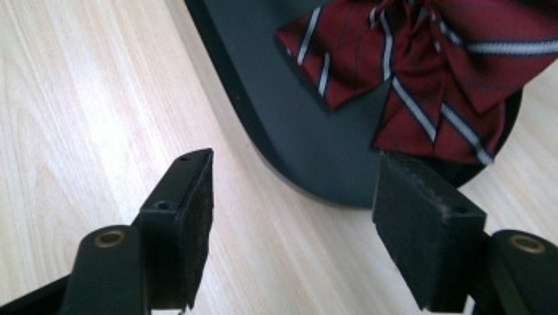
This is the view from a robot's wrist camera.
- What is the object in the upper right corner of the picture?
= It is a piece of dark red fabric with pale diagonal stripes, gathered like a bow.
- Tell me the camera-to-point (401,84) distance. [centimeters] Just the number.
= 20.8
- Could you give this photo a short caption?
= Robot gripper approaching a striped cloth bow
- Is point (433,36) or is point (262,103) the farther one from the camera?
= point (262,103)
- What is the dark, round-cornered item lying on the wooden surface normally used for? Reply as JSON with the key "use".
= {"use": "holding or carrying things"}
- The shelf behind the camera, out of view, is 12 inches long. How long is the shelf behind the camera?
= The shelf behind the camera is 12 inches long.
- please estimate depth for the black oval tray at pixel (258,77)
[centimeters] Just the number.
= 21.7
